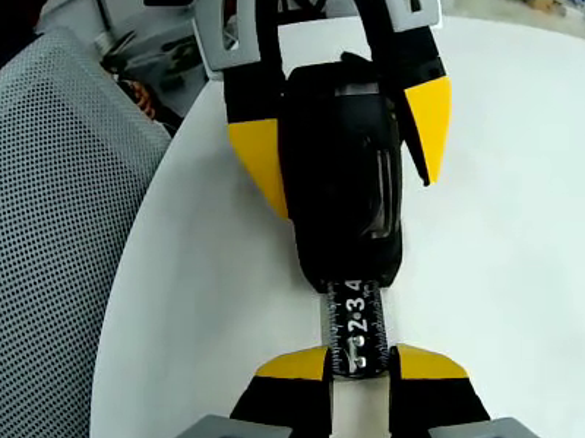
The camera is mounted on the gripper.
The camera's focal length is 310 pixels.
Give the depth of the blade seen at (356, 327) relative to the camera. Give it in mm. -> Roughly 121 mm from the viewpoint.
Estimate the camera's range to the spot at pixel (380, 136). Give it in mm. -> The camera is 101 mm from the spot at pixel (380, 136).
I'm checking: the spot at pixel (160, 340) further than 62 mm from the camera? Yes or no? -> yes
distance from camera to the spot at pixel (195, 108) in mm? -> Close to 284 mm.
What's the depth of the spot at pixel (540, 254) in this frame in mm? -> 128 mm.
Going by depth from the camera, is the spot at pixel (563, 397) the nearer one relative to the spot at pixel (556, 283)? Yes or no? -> yes
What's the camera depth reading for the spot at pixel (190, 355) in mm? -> It's about 142 mm away.
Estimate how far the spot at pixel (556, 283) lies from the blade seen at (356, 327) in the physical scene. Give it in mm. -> roughly 110 mm
